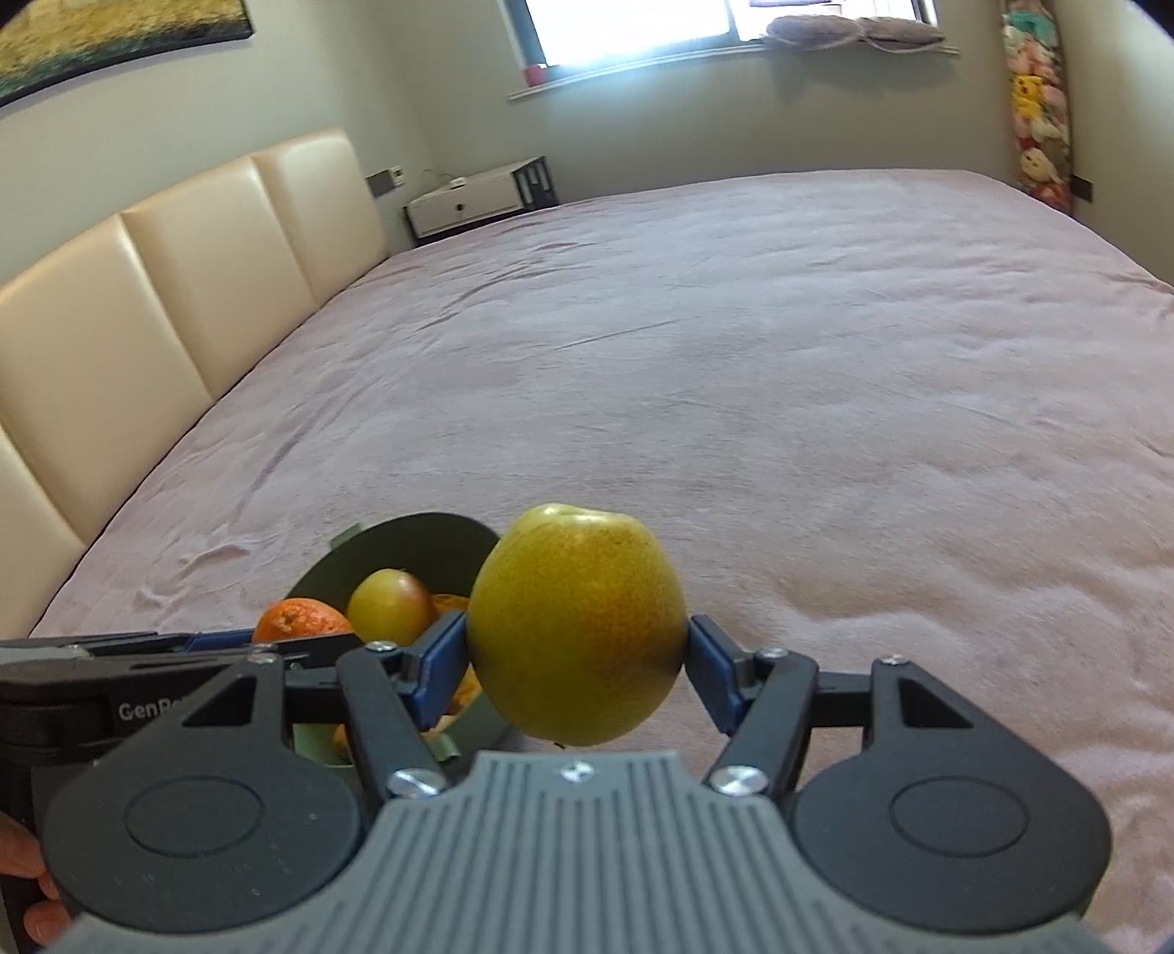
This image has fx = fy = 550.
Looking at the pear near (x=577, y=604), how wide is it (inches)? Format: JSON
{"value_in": 2.1}
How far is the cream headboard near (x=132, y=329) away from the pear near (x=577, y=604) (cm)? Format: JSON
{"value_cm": 122.2}
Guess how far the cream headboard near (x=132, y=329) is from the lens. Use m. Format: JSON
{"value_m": 0.824}
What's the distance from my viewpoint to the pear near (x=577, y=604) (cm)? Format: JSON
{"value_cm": 11.7}
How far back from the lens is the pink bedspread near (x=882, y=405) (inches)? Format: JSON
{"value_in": 17.5}
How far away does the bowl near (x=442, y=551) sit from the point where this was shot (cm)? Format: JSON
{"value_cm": 38.3}
